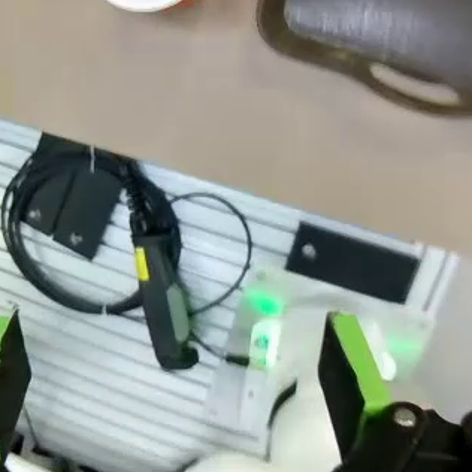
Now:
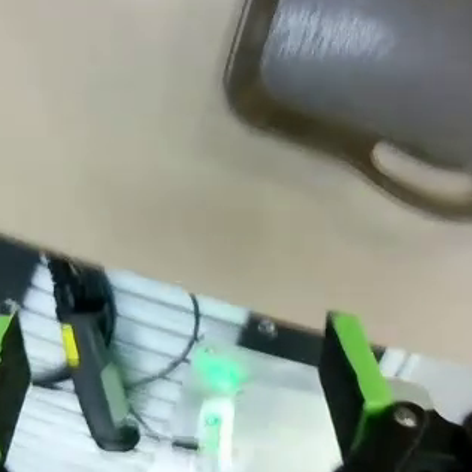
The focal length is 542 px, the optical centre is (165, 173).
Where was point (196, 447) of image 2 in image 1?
[248, 364]
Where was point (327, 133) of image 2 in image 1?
[335, 54]
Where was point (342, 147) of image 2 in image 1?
[346, 62]
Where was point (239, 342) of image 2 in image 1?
[286, 266]
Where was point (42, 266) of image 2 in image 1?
[121, 205]
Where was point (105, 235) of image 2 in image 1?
[174, 141]
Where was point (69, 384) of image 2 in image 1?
[139, 311]
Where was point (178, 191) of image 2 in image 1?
[228, 105]
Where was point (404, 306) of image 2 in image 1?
[409, 198]
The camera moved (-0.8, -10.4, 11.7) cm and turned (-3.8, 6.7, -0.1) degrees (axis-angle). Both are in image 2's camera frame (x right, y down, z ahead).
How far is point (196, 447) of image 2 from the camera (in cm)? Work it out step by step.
Same point in image 1: (248, 364)
Lens distortion: too large to triangulate
Depth ≈ 52.2 cm
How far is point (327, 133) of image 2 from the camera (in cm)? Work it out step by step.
Same point in image 1: (335, 54)
Lens distortion: too large to triangulate
Depth ≈ 32.0 cm
